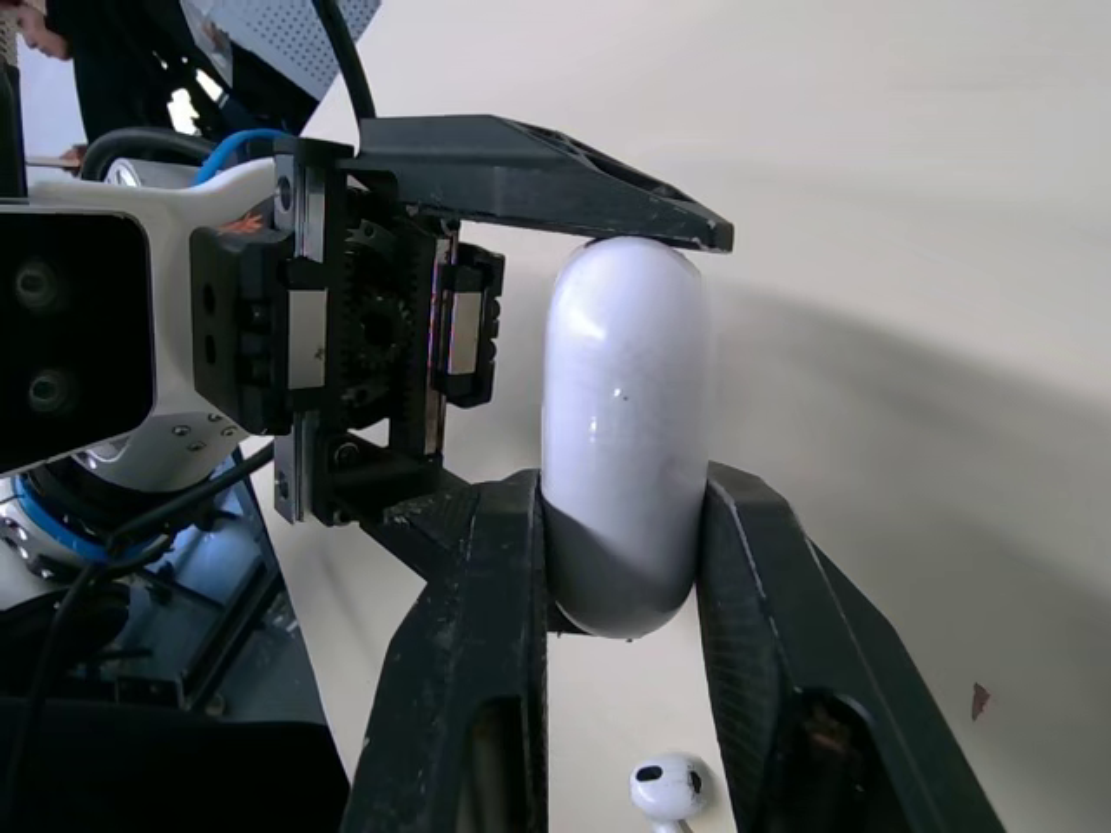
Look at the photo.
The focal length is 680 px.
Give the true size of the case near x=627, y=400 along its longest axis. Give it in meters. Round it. Approximately 0.05 meters.
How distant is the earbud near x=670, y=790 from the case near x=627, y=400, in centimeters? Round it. Approximately 12 centimeters.
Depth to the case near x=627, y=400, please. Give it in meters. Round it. Approximately 0.08 meters.
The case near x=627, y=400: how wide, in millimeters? Approximately 20 millimeters.
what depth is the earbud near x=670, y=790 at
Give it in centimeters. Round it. Approximately 16 centimeters.
